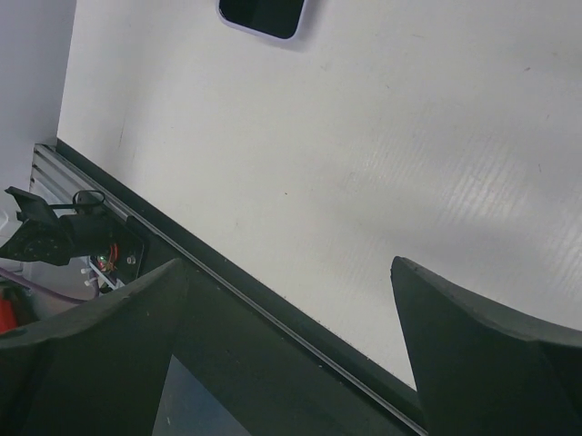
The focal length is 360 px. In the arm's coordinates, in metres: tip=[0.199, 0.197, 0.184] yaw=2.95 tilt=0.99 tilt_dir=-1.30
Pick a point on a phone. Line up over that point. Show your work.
Phone: at (275, 18)
Spot straight below the gripper: (409, 238)
Offset right in the image ≈ -0.129 m
Offset up in the image ≈ 0.215 m
Image right, in the arm's axes = (cos(yaw), sin(yaw)) = (cos(2.95), sin(2.95)) = (-0.982, 0.190)
Image up, in the arm's axes = (-sin(yaw), cos(yaw)) = (-0.190, -0.982)
Move = offset right * image right + offset up * image up = -0.129 * (-0.982, 0.190) + 0.215 * (-0.190, -0.982) = (0.086, -0.236) m
Goal = tip + move = (0.199, 0.197) + (0.086, -0.236) = (0.285, -0.039) m
Length of the move = sqrt(0.086^2 + (-0.236)^2) = 0.251 m
Lined up already (within 0.02 m)? 0.251 >= 0.02, so no
